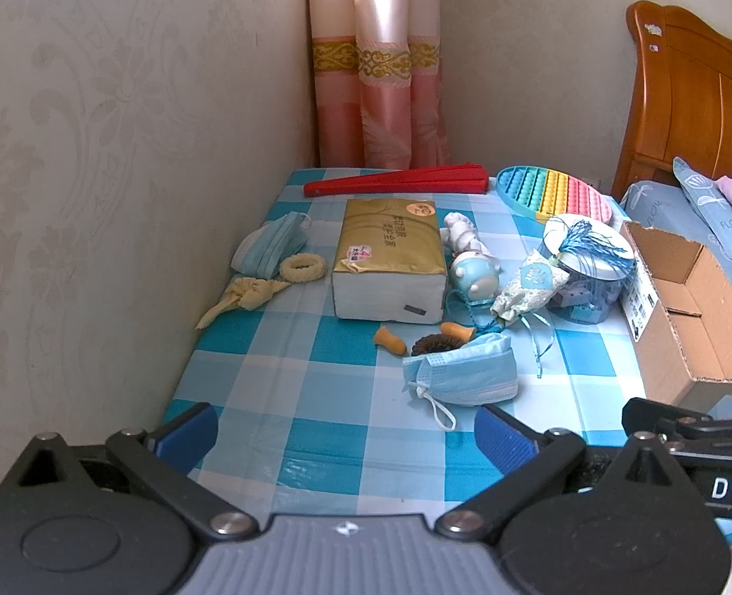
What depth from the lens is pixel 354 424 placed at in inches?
11.05

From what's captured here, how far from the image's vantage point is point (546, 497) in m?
0.071

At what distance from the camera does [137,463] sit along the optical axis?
72 mm

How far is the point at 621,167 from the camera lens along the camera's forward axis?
1081 mm

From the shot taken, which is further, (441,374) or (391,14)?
(391,14)

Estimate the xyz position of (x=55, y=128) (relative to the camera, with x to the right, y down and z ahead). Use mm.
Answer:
(-165, -94, 148)

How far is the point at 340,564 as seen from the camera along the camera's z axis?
49mm

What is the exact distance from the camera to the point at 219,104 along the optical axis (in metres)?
0.343

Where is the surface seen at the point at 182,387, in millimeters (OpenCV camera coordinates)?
(-156, 76, 303)

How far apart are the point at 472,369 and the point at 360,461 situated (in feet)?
0.333

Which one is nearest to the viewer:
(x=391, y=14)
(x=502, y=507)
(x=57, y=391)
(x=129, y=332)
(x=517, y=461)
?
(x=502, y=507)

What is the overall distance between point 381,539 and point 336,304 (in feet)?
0.978

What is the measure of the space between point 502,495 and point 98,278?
0.243m

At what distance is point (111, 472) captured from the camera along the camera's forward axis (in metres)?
0.076

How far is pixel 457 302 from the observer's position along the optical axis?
383 millimetres

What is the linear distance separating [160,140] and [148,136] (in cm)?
1.7

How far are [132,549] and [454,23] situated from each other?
1.328 metres

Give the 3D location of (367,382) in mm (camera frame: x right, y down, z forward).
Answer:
(2, 68, 311)

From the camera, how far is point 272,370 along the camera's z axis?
0.320m

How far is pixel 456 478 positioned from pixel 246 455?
149 mm

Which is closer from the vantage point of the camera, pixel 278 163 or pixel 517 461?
pixel 517 461

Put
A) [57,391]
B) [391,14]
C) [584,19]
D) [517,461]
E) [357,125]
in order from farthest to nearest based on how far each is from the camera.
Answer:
[584,19]
[357,125]
[391,14]
[57,391]
[517,461]

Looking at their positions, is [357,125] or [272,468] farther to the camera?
[357,125]
